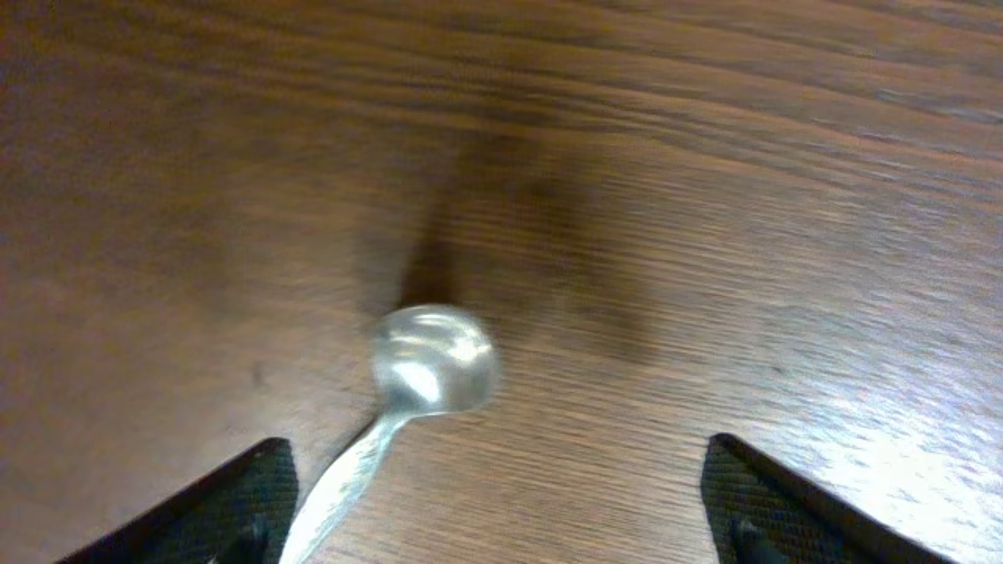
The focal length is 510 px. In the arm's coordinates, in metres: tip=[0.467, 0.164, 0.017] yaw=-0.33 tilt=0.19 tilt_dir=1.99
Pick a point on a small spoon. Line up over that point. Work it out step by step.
Small spoon: pixel (436, 368)
Spot straight below the gripper: (513, 400)
Error right in the picture: about -0.016 m
Error up in the picture: about 0.010 m
Picture right, in the arm's axes = (cos(yaw), sin(yaw)) = (cos(-0.33), sin(-0.33)) = (0.946, -0.324)
Picture up, in the arm's axes = (-sin(yaw), cos(yaw)) = (0.324, 0.946)
Move = error right * picture right + error up * picture up = -0.016 * (0.946, -0.324) + 0.010 * (0.324, 0.946) = (-0.012, 0.015) m
Target = tip + move = (0.467, 0.164) + (-0.012, 0.015) = (0.455, 0.179) m
Distance to move = sqrt((-0.012)^2 + 0.015^2) = 0.019 m
Lined up before moving (within 0.02 m)? 0.019 < 0.02, so yes
